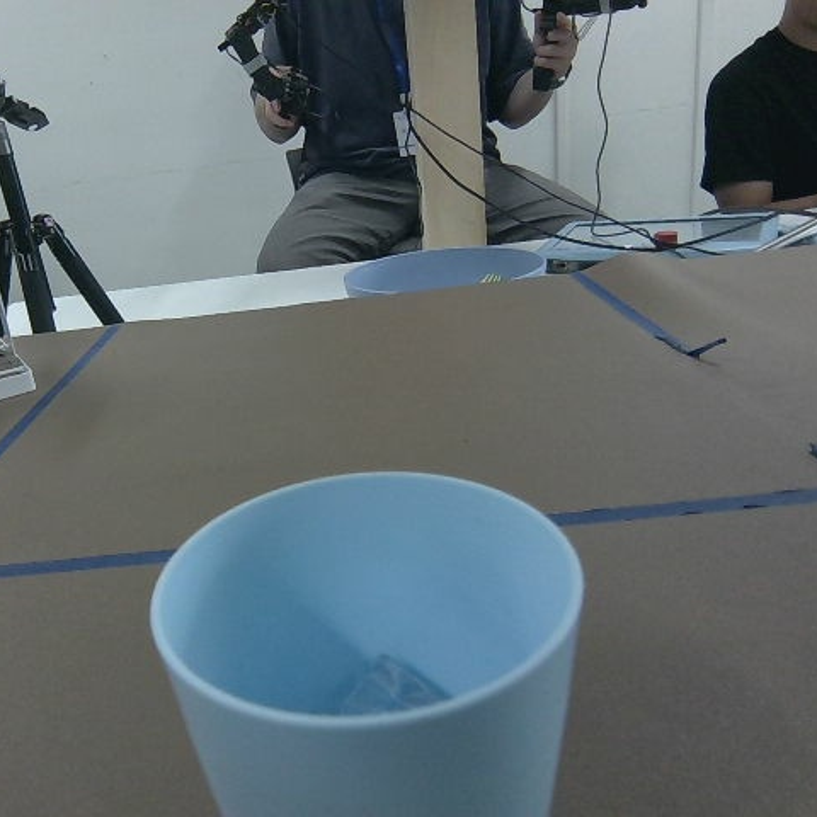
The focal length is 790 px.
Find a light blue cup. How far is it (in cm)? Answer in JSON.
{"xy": [438, 574], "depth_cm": 17.8}
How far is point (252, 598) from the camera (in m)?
0.171
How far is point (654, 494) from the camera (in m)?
0.323
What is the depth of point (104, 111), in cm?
236.4
